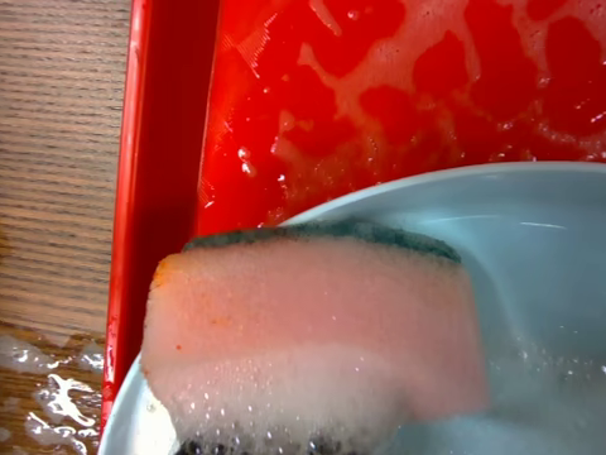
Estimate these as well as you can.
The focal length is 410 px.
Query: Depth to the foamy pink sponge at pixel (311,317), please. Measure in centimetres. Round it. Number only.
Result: 7
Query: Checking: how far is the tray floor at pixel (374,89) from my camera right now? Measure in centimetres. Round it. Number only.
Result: 9
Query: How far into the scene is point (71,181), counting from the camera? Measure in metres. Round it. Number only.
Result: 0.10
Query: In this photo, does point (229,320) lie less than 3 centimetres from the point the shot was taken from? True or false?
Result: false
